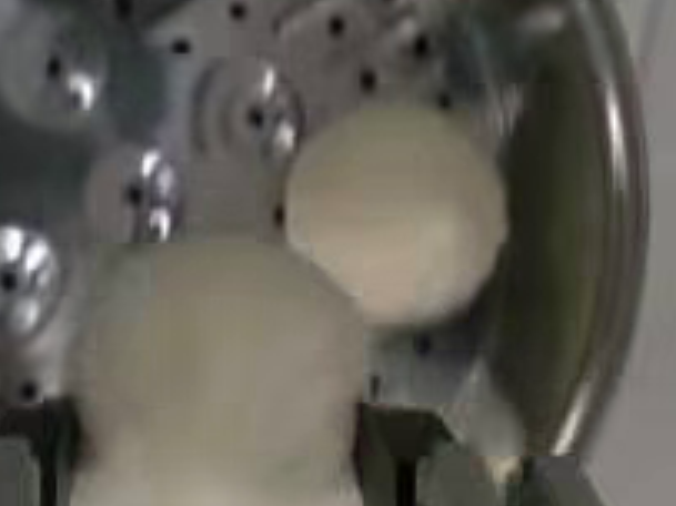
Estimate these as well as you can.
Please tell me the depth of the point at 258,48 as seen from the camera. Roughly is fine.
15 inches
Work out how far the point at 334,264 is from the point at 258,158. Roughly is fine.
2 inches
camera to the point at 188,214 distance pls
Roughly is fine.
15 inches
